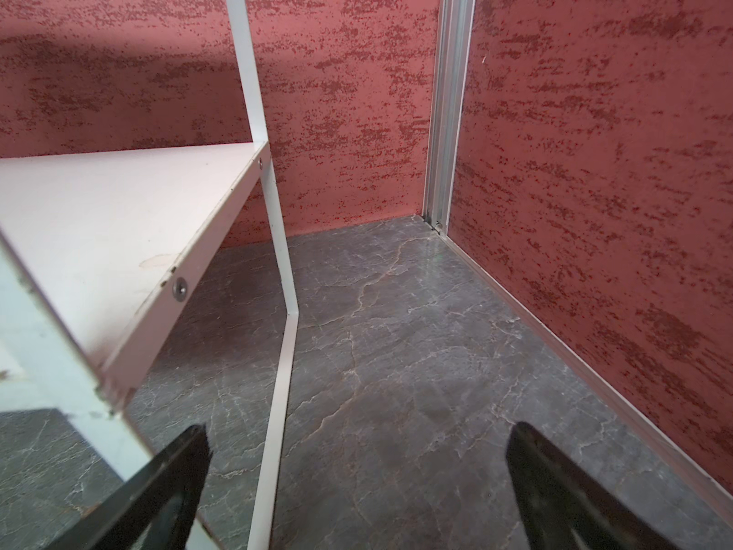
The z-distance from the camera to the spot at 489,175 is 413 mm.
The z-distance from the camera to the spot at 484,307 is 325 mm.
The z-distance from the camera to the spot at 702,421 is 245 mm.
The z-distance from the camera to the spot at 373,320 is 314 mm.
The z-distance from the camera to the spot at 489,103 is 388 mm.
